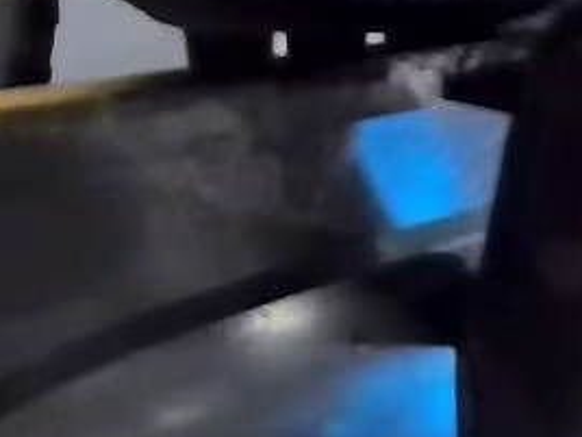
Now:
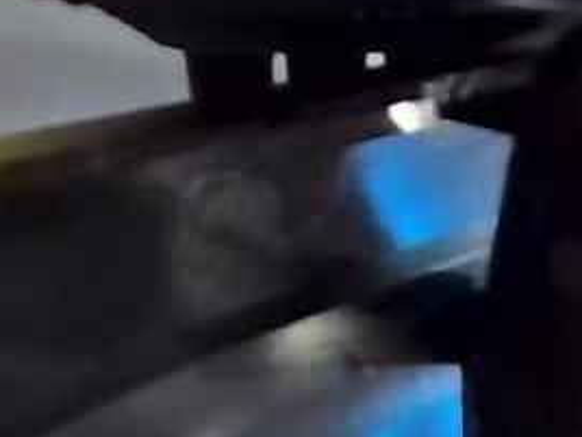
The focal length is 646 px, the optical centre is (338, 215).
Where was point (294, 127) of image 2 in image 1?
moved
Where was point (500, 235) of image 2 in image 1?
on the gripper
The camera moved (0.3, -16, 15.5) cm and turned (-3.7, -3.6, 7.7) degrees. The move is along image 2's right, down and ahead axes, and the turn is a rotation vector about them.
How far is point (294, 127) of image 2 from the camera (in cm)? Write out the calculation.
Same point in image 1: it moved, so can't triangulate
Estimated depth ≈ 7.8 cm
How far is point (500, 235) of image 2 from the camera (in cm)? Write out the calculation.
Same point in image 1: it moves with the camera, so can't triangulate
Estimated depth ≈ 6.7 cm
